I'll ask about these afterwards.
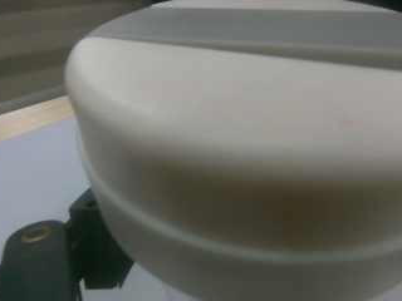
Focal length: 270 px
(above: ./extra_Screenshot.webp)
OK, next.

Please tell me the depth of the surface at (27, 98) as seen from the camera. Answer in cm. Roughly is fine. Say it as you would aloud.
One hundred thirty centimetres
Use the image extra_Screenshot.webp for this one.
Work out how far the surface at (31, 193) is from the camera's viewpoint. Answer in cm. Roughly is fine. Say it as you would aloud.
Twenty-two centimetres
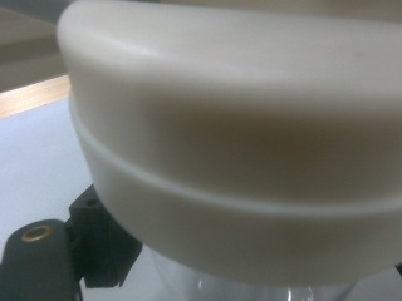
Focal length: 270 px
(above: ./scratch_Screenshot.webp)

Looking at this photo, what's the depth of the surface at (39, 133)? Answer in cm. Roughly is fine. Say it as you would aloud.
Twenty-two centimetres
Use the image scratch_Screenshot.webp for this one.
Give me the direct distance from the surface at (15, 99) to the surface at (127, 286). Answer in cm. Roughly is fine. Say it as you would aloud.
Twenty-seven centimetres
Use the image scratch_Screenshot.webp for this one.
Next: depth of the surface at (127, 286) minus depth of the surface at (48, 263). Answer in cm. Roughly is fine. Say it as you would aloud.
Seven centimetres
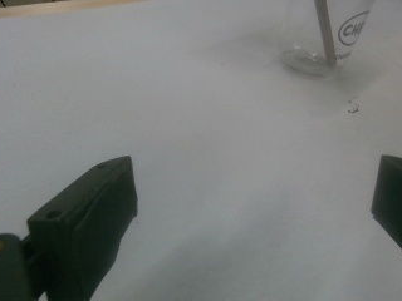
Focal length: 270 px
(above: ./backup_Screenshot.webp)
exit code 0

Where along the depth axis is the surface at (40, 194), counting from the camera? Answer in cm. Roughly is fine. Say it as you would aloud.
Sixteen centimetres
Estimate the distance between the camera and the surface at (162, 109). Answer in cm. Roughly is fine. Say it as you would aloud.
Twenty-two centimetres
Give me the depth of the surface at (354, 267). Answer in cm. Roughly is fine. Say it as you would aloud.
Thirteen centimetres
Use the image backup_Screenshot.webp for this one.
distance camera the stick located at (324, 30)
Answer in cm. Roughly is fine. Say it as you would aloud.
Twenty-two centimetres
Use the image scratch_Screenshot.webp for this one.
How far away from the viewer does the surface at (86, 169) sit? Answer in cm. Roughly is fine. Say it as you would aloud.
Nineteen centimetres
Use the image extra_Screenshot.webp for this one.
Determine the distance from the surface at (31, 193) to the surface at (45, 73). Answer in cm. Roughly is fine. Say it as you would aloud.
One hundred twenty-eight centimetres
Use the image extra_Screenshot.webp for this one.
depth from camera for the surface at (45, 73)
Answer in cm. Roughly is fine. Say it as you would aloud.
One hundred thirty centimetres
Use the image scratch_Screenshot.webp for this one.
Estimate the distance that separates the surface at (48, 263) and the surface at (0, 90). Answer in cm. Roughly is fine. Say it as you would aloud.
One hundred forty-one centimetres
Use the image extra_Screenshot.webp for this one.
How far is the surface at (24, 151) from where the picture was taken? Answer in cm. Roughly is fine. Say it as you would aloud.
Twenty-six centimetres
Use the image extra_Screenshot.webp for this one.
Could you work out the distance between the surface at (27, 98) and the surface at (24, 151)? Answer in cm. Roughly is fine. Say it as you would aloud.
One hundred twenty-three centimetres
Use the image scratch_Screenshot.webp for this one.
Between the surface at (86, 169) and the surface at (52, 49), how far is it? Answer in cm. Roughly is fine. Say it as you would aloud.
One hundred twenty-eight centimetres
